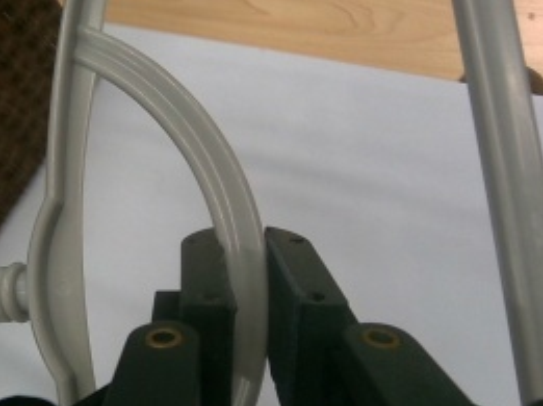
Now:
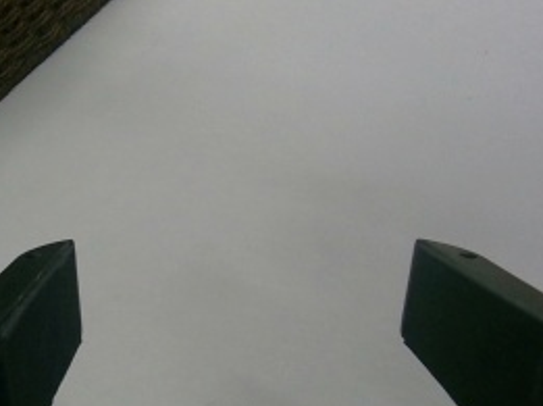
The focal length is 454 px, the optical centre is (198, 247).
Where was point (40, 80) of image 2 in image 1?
[18, 239]
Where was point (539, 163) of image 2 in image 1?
out of view
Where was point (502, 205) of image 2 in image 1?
out of view
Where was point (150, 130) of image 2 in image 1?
hidden
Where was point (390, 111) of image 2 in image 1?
[468, 343]
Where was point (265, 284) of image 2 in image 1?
out of view
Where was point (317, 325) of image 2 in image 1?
out of view
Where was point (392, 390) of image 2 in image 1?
out of view
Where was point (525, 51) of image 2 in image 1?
out of view
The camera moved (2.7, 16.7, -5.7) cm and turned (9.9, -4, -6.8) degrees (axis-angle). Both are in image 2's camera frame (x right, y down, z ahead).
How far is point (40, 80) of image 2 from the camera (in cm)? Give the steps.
Match in image 1: (18, 239)
Lens distortion: small
Without the rotation = (18, 239) rotated by (-9.9, 4, 6.8) degrees = (50, 298)
Parallax in y = 298 - 80 = 218 px
Pixels from centre = 298 - 247 = 51 px
Depth = (focal length × move down - pixels from centre × move ahead) / parallax = (454 × 16.7 - 51 × (-5.7)) / 218 = (7581.8 - (-290.7)) / 218 = 7872.5 / 218 = 36.1 cm
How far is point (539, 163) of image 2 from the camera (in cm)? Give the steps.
Match in image 1: out of view, so can't triangulate
Depth ≈ 20.2 cm
